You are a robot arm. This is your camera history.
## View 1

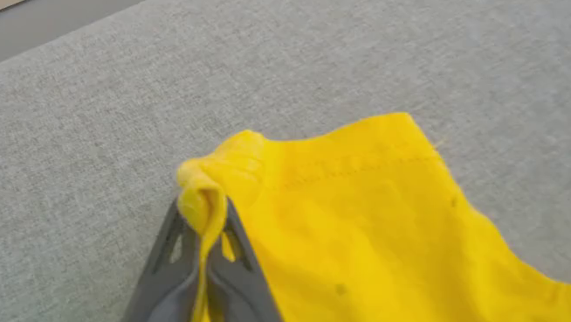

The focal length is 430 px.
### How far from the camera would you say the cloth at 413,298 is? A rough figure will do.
13 cm

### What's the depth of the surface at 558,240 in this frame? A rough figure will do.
14 cm

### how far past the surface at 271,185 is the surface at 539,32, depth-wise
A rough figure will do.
4 cm

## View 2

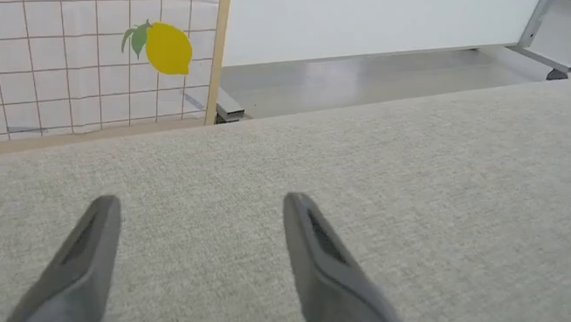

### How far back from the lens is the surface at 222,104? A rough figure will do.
83 cm

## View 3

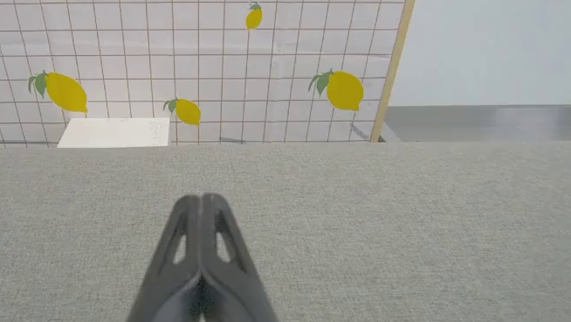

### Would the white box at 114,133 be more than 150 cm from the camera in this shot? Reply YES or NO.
NO

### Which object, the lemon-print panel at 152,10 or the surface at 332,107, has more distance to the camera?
the surface at 332,107

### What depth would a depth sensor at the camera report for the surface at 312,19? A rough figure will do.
87 cm

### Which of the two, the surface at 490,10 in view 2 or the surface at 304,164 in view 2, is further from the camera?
the surface at 490,10 in view 2

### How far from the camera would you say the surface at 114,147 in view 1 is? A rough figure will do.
14 cm

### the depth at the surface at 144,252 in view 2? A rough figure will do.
13 cm

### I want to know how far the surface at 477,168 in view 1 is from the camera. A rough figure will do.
15 cm

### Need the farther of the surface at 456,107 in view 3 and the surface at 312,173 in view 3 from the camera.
the surface at 456,107 in view 3

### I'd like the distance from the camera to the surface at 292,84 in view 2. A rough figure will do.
115 cm

